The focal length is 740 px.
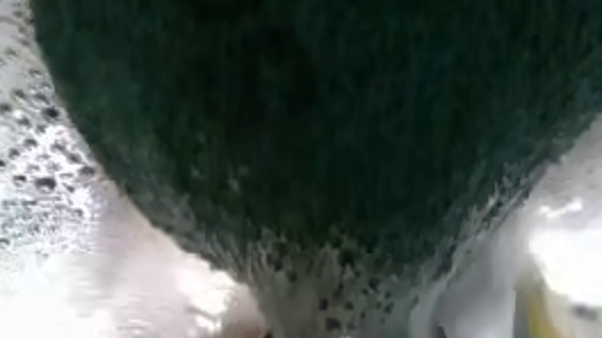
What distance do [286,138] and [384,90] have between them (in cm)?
1.1

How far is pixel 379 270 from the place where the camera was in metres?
0.077

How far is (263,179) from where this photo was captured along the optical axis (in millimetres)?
75

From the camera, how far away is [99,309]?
4.15 inches

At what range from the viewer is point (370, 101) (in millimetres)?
68

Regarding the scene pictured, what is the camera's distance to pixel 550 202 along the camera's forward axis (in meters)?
0.094

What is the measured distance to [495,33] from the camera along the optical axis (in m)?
0.067

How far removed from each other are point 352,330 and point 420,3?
35 millimetres

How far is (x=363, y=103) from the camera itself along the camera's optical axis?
6.9 centimetres

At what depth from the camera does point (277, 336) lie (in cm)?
8.5

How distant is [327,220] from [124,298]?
4.1 centimetres

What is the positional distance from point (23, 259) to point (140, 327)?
18mm

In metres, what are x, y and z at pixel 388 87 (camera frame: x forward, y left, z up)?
(0.068, -0.008, 0.008)

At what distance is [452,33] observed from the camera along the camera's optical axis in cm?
6.6

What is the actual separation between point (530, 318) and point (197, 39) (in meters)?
0.061

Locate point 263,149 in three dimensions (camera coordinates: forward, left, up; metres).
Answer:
(0.073, 0.004, 0.002)

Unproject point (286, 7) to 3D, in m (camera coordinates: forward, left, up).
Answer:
(0.065, 0.001, 0.014)

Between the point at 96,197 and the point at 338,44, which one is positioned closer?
the point at 338,44

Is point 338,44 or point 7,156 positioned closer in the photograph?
point 338,44
